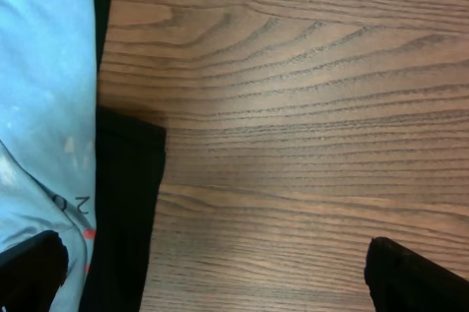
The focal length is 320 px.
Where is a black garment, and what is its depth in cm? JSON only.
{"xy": [130, 140], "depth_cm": 22.0}
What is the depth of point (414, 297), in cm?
7.4
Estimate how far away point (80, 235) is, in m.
0.22
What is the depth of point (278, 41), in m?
0.22
